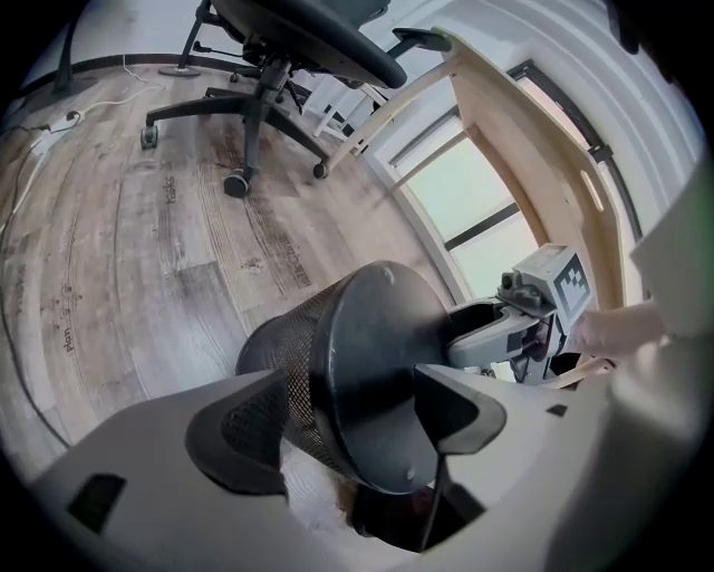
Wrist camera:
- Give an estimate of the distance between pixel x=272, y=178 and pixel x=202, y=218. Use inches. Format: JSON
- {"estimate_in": 11.3}
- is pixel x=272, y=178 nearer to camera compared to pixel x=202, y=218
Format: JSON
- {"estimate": false}
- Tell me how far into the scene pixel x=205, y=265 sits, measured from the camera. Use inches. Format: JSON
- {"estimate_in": 10.4}
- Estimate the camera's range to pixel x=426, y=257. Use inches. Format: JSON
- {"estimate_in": 42.9}
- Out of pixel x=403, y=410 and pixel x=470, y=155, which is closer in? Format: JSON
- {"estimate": "pixel x=403, y=410"}
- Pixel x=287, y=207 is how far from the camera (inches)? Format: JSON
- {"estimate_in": 18.1}
